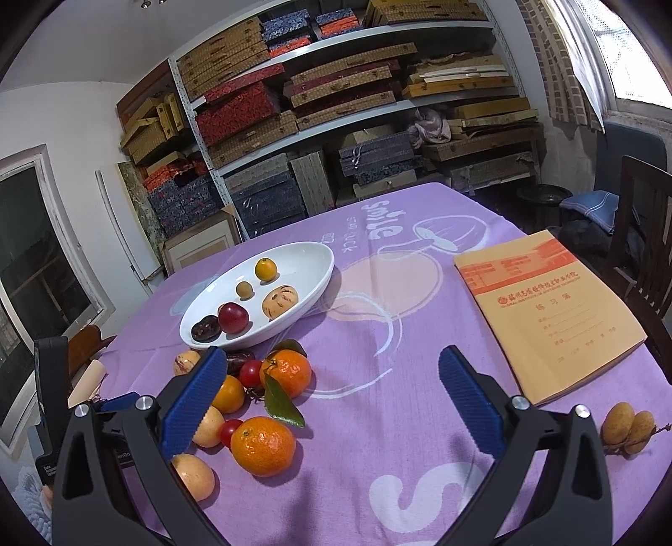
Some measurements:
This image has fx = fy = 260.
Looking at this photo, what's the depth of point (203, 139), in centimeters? 119.0 centimeters
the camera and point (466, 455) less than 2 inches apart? No
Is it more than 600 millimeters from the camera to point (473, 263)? No
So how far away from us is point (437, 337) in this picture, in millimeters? 220 millimeters
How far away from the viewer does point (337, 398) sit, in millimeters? 201 millimeters
